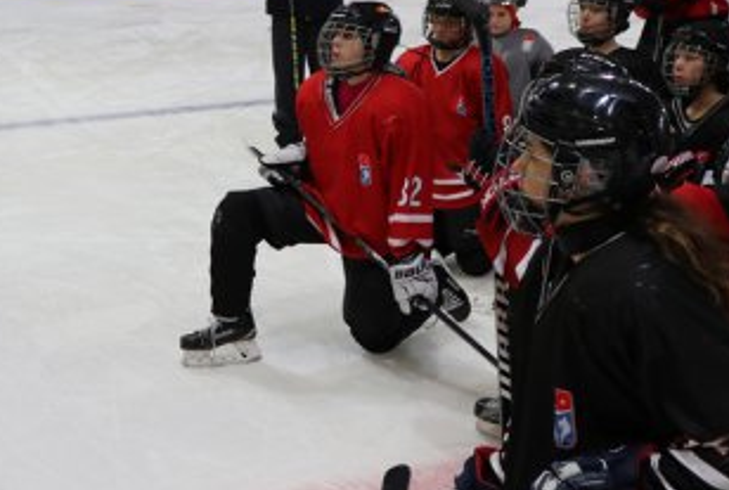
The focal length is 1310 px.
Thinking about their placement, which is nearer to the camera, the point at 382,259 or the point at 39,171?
the point at 382,259

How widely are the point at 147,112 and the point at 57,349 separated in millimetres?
3559

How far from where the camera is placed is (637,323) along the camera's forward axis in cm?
160

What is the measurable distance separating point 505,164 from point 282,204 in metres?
1.74

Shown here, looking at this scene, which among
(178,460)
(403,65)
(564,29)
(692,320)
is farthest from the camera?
(564,29)

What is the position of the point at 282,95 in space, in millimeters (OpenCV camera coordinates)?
(-363, -663, 5803)

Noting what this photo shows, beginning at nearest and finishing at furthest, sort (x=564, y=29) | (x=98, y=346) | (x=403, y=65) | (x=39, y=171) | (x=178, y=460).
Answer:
1. (x=178, y=460)
2. (x=98, y=346)
3. (x=403, y=65)
4. (x=39, y=171)
5. (x=564, y=29)

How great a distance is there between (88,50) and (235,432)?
678cm

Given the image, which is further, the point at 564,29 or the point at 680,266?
the point at 564,29

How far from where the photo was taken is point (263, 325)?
380 cm

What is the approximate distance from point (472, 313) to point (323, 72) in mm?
899

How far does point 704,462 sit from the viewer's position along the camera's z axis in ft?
5.11

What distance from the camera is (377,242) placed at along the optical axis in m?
3.43

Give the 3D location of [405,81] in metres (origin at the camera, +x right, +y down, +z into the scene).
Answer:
(0.11, -0.43, 3.45)

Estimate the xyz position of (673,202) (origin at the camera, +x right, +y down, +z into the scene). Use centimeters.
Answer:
(39, -6, 172)

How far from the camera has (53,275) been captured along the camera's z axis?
4198 millimetres

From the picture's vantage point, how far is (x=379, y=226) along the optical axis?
342 centimetres

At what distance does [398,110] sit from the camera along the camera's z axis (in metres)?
3.37

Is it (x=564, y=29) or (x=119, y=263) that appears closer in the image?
(x=119, y=263)

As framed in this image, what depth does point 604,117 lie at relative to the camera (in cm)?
168

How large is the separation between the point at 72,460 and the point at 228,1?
1038cm

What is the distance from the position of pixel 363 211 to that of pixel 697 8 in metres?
1.90

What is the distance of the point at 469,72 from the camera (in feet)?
13.5
